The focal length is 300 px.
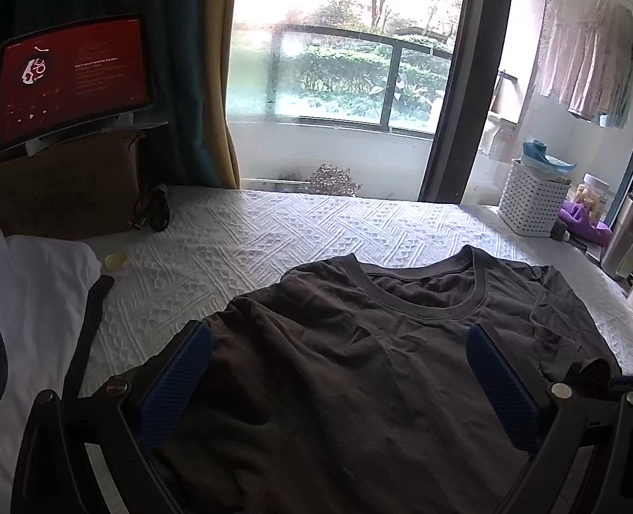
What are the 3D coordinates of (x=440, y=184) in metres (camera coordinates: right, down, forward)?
(0.245, -0.143, 0.555)

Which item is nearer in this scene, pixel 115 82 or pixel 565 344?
pixel 565 344

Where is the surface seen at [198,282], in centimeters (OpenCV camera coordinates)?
(-12.5, 2.8, 30.4)

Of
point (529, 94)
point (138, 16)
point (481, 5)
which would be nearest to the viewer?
point (138, 16)

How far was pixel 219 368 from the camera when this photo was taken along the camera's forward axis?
20.0 centimetres

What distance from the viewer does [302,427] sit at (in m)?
0.190

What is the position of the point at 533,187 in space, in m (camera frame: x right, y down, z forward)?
(0.363, -0.114, 0.408)

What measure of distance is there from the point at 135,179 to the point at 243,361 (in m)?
0.265

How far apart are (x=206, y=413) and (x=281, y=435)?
5.4 centimetres

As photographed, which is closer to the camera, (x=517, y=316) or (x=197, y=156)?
(x=517, y=316)

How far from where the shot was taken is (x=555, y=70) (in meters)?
1.024

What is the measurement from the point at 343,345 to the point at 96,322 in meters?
0.234

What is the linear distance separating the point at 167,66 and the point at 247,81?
1.487 metres

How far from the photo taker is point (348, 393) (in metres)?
0.215

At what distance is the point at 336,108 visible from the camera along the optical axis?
1.713 metres

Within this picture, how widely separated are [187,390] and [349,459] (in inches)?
5.58

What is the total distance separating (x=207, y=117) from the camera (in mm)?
365

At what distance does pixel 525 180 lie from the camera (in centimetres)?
42.6

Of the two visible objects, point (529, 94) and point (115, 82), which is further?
point (529, 94)

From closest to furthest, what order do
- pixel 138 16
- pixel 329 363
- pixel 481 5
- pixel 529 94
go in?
pixel 329 363
pixel 138 16
pixel 481 5
pixel 529 94

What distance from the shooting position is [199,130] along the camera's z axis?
1.222 ft

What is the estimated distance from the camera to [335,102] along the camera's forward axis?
169.3 centimetres

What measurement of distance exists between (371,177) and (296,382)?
1.757 m
